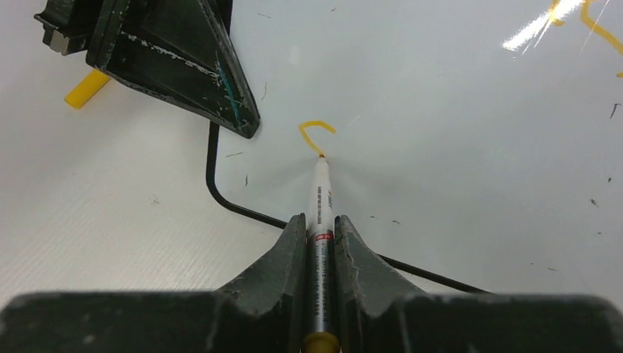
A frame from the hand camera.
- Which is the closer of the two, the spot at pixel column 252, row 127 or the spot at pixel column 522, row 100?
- The spot at pixel column 522, row 100.
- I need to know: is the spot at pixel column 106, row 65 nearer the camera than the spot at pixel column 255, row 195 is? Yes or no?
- Yes.
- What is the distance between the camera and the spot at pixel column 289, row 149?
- About 0.225 m.
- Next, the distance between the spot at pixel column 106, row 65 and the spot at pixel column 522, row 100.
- About 0.200 m.
